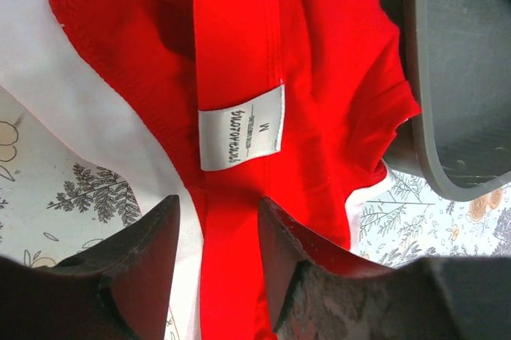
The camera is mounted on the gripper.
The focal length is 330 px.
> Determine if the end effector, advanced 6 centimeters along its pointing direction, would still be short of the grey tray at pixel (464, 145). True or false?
True
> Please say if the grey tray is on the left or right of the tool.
right
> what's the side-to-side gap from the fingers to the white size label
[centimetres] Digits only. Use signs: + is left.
-0.8
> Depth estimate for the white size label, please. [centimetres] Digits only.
11.2
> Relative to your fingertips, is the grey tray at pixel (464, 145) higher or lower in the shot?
Higher
